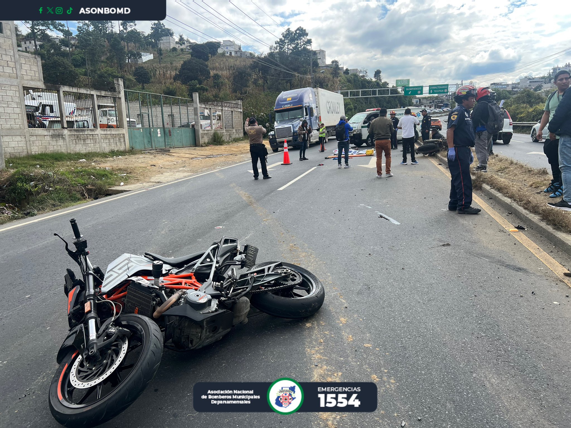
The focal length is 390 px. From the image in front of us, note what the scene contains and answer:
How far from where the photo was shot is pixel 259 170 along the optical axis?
14969mm

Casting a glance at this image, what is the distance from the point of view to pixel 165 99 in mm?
26125

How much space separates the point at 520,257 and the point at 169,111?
25.3 meters

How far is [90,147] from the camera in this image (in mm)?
19688

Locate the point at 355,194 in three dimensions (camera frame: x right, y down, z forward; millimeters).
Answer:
(1610, -443, 8953)

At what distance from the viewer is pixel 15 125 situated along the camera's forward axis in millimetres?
16078

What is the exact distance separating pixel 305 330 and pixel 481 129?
28.5 feet

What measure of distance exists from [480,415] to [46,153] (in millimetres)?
19289

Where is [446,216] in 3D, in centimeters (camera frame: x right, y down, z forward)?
(281, 4, 682)

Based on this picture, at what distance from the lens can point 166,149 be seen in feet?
82.3

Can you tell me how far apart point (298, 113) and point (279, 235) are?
21.1 meters

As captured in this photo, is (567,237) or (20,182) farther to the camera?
(20,182)

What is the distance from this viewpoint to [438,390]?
2494mm

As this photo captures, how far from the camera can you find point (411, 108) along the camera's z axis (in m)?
28.5

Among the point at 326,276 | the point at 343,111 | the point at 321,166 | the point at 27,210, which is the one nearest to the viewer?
the point at 326,276

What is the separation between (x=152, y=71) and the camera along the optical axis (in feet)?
185

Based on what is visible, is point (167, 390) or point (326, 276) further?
point (326, 276)

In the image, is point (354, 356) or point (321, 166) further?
point (321, 166)

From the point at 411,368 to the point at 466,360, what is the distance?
0.42 metres

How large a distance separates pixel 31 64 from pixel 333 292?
19.1m

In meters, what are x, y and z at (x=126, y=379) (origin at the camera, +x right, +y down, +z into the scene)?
(-0.90, 0.93, 2.21)

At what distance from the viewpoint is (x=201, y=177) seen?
13.6 m

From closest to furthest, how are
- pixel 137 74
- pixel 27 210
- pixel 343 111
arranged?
pixel 27 210, pixel 343 111, pixel 137 74
